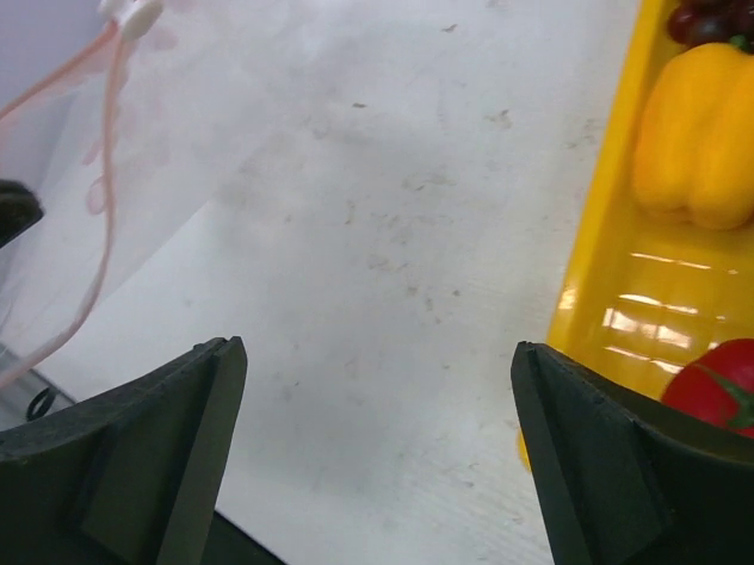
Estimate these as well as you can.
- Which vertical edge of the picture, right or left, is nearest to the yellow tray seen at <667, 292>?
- right
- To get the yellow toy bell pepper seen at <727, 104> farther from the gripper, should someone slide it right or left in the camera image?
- right
